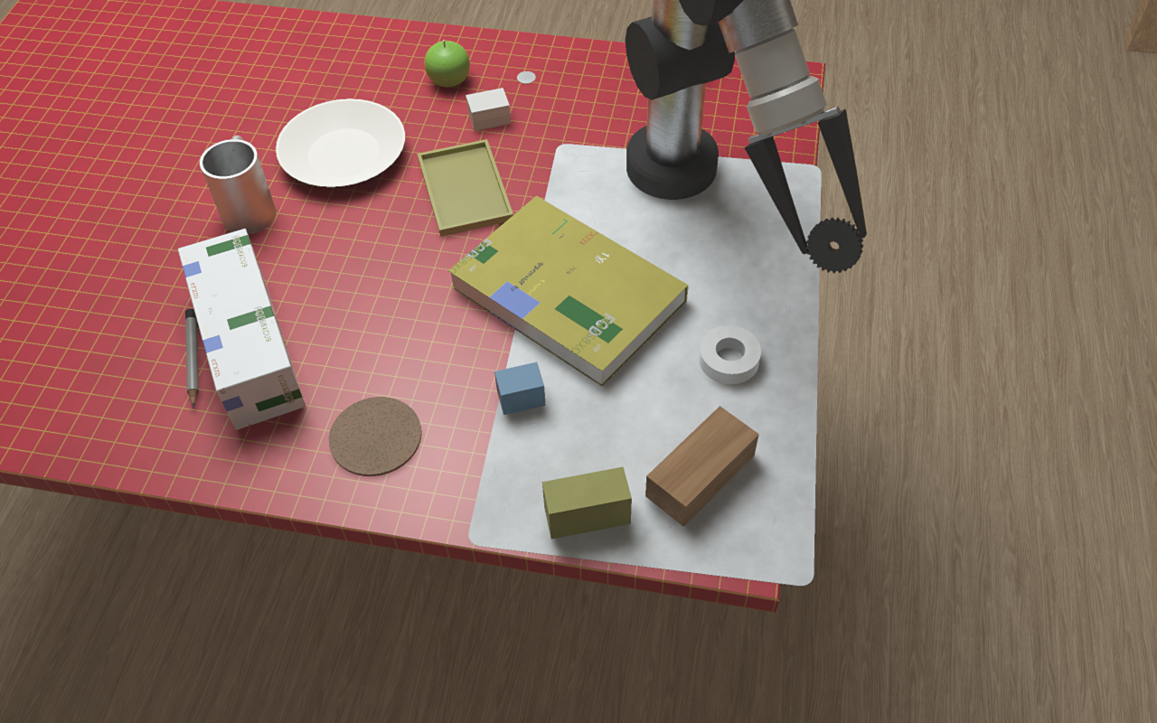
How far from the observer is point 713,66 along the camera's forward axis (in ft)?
3.947

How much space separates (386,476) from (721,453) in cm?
34.0

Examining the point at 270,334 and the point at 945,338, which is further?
the point at 945,338

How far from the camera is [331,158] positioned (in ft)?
4.555

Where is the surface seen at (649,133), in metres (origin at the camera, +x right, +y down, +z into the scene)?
(0.085, -0.274, 1.306)

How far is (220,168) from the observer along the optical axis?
4.265ft

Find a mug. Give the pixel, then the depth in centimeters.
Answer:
(239, 191), 126.2 centimeters

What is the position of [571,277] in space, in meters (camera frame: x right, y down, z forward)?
(-0.008, -0.094, 1.227)

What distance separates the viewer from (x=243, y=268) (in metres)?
1.186

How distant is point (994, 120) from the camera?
8.273 feet

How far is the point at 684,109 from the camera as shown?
1252 mm

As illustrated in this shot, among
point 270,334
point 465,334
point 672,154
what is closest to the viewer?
point 270,334

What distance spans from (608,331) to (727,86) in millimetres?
471

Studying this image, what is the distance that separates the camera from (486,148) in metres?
1.386

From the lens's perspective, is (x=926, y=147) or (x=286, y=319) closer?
(x=286, y=319)

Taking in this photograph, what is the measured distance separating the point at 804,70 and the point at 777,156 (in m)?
0.089

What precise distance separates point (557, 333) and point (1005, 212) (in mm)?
1528

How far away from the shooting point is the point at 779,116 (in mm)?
983
